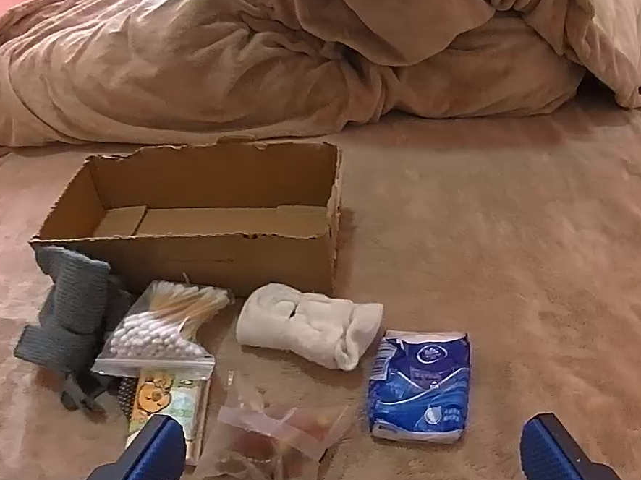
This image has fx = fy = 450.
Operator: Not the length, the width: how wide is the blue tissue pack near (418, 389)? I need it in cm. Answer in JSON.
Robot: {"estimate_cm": 6.1}
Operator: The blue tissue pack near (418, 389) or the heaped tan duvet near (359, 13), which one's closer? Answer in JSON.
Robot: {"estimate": "blue tissue pack"}
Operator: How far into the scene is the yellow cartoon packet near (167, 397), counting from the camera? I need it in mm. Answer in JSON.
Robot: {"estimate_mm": 264}
